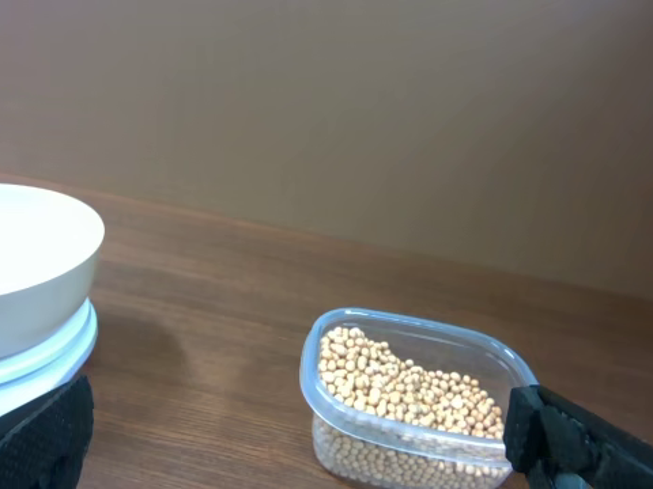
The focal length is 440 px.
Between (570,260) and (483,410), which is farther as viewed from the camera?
(570,260)

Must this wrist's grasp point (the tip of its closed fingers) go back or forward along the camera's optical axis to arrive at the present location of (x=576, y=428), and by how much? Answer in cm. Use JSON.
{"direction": "back", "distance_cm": 1.7}

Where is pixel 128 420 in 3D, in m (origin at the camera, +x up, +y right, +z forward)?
(-0.121, -0.136, 0.296)

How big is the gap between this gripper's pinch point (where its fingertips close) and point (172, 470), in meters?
0.226

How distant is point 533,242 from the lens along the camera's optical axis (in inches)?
24.93

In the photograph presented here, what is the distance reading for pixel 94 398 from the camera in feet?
1.002

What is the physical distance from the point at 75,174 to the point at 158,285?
29.4cm

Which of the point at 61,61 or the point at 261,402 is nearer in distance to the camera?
the point at 261,402

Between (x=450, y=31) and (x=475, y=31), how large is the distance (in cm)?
2.8

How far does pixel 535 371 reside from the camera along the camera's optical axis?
0.442 meters

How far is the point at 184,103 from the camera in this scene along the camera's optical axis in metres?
0.569

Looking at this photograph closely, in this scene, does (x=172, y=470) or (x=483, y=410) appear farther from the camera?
(x=483, y=410)

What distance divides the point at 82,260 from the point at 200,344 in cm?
13.5

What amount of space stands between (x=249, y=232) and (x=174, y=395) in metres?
0.302

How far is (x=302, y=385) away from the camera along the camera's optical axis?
26.9 centimetres

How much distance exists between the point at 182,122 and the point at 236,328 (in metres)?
0.314

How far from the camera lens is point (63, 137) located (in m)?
0.594

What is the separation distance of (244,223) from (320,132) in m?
0.165

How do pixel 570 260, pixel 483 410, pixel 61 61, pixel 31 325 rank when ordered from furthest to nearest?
pixel 570 260, pixel 61 61, pixel 483 410, pixel 31 325

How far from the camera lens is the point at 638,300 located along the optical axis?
25.33 inches

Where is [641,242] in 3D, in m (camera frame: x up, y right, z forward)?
(0.003, 0.436, 0.626)

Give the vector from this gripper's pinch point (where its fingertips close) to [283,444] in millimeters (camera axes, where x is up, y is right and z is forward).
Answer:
(-105, -26, 211)

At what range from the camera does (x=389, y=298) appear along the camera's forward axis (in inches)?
20.20

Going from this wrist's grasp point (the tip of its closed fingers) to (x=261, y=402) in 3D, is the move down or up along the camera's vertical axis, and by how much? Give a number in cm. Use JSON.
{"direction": "down", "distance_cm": 8.7}

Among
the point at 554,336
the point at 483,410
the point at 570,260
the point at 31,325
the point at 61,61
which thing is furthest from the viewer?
the point at 570,260

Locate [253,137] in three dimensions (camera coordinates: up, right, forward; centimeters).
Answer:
(14.3, -9.8, 58.5)

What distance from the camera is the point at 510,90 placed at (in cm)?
54.8
